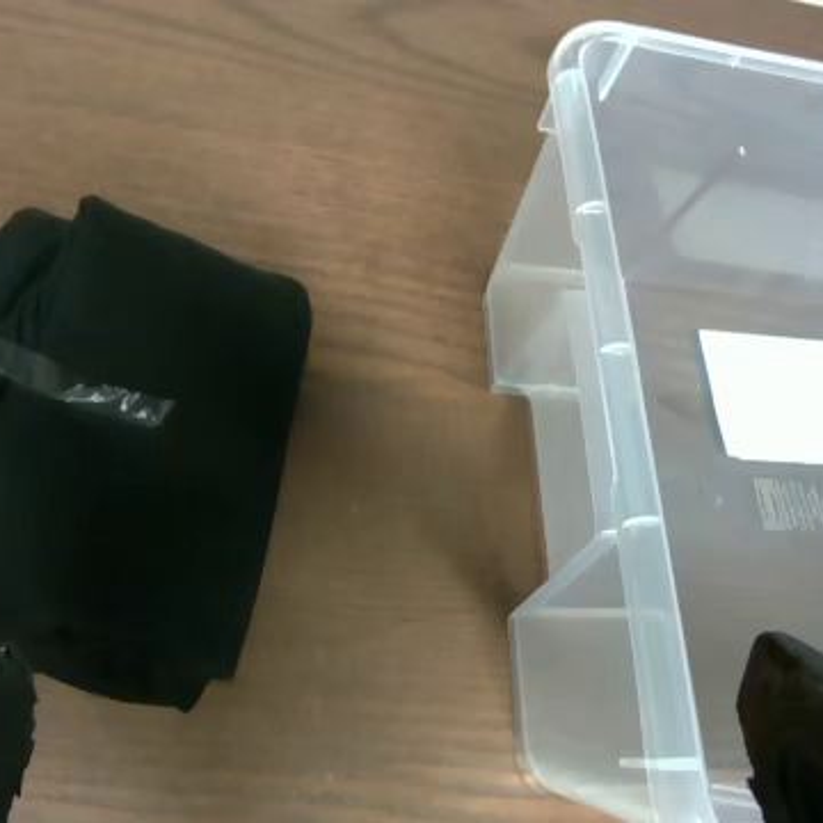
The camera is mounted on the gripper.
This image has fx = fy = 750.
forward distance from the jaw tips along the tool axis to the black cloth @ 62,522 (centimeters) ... 13.0
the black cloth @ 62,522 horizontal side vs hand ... left
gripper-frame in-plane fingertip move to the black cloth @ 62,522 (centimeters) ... 10.0 to the left, 6.6 down
